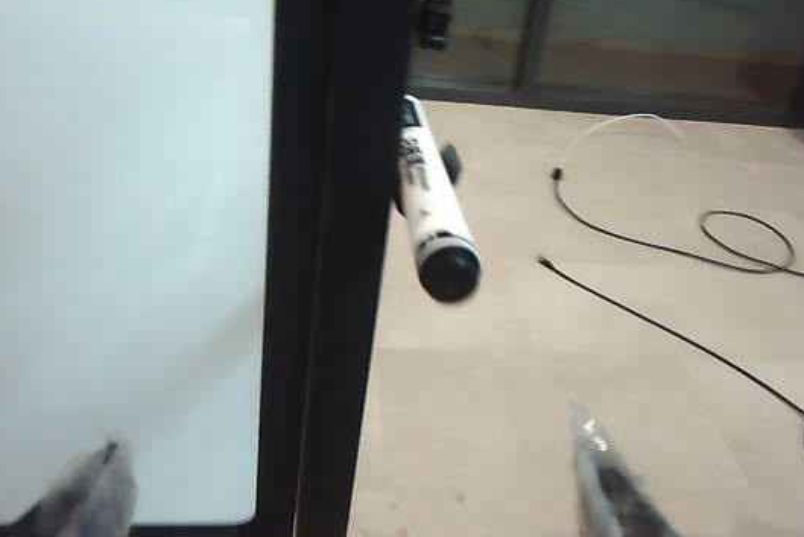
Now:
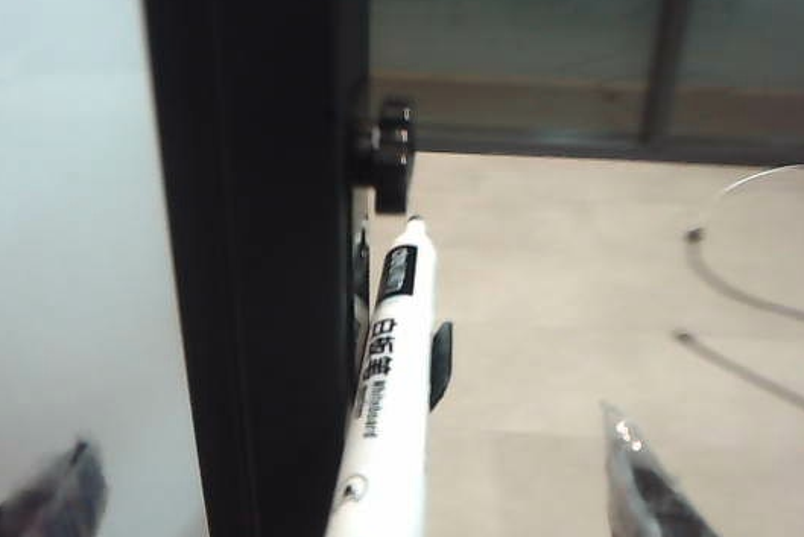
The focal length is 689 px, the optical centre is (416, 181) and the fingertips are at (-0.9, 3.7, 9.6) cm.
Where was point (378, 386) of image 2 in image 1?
[421, 168]
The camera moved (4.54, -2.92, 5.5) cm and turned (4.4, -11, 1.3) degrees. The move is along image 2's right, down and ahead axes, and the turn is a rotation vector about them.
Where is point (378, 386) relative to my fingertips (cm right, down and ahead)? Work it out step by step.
Same point in image 1: (421, 168)
Lens distortion: small
Corrected for the turn = (421, 168) rotated by (-4.4, 11, -1.3) degrees = (556, 220)
Shift in x = 556 − 378 = 178 px
Pixels from centre = 556 − 416 = 140 px
Depth = (focal length × move right − pixels from centre × move ahead) ÷ shift = (689 × 4.54 − 140 × 5.5) ÷ 178 = (3128.06 − 770) ÷ 178 = 2358.06 ÷ 178 = 13.2 cm
Right of the camera = (x − centre x) × depth ÷ focal length = (378 − 416) × 13.2 ÷ 689 = -0.7 cm
Down from the camera = (y − centre y) × depth ÷ focal length = (386 − 181) × 13.2 ÷ 689 = 3.9 cm
Offset = (right, down, depth) − fingertips = (-0.7, 3.9, 13.2) − (-0.9, 3.7, 9.6) = (0.2, 0.2, 3.6) cm
Would closing now pinch that exact spot? no
